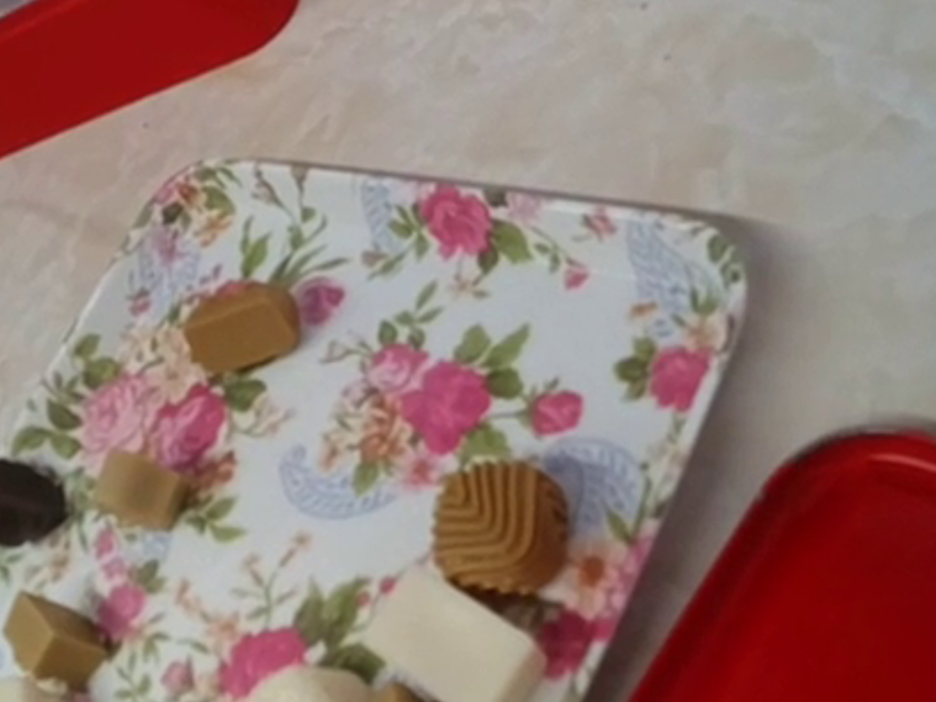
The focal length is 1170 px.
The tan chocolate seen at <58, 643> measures 2.8 centimetres across.
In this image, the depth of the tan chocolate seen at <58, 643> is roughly 29.3 centimetres.
